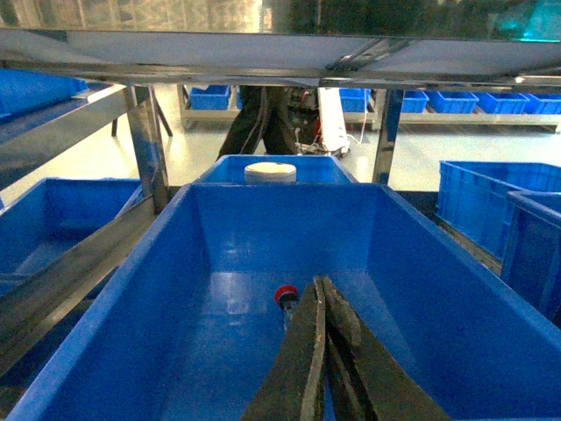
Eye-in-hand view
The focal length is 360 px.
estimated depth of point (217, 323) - 52.5cm.
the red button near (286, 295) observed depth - 53.5cm.
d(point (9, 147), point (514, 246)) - 82.1cm.
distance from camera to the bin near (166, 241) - 43.3cm.
